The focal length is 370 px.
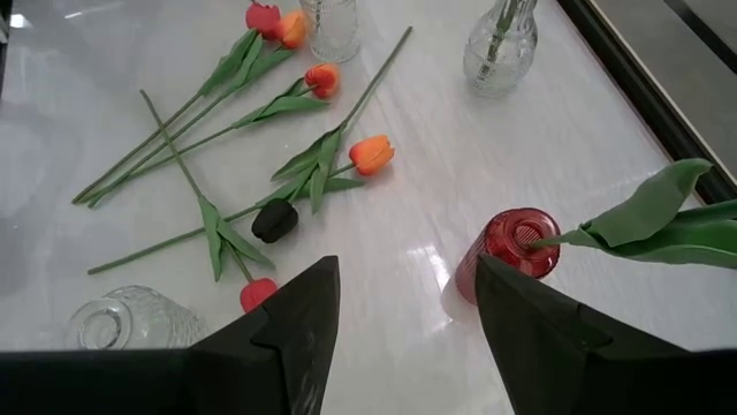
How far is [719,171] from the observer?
0.372m

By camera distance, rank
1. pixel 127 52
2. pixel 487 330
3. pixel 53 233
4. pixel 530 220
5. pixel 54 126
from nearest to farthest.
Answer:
pixel 487 330 → pixel 530 220 → pixel 53 233 → pixel 54 126 → pixel 127 52

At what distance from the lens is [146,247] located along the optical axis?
373mm

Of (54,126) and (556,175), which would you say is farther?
(54,126)

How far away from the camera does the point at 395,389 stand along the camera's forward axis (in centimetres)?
31.3

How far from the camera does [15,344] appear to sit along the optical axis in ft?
1.115

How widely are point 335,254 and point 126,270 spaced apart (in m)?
0.207

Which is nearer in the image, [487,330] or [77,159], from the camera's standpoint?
[487,330]

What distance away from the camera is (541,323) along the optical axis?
0.071 meters

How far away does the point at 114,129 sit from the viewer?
43.6 centimetres

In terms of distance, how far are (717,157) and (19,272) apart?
0.711 meters

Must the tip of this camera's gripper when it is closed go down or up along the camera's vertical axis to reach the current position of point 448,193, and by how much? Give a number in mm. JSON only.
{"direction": "up", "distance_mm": 35}

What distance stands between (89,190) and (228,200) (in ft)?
0.515

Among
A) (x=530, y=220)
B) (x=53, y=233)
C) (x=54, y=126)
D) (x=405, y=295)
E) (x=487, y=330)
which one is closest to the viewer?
(x=487, y=330)

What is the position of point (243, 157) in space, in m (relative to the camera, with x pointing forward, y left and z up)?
(0.412, 0.144, 0.057)

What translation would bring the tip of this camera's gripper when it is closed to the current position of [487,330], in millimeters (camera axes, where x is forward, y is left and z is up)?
(-12, -19, -13)

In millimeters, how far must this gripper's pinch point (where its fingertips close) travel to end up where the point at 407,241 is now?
258

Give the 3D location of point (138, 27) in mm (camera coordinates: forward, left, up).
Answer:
(508, 323, 249)

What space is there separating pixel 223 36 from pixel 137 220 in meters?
0.267

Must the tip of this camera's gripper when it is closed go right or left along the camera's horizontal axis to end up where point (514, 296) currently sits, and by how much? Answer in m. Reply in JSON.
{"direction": "right", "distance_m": 0.020}

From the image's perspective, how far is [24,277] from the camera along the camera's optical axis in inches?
14.40

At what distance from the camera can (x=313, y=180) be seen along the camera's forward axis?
1.219 feet

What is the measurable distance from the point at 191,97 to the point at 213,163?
104mm

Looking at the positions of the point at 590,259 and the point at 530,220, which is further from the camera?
the point at 590,259

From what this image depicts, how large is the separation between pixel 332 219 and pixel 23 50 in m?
0.497

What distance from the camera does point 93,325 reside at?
0.246m

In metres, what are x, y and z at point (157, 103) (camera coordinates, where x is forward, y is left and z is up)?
(0.449, 0.263, 0.128)
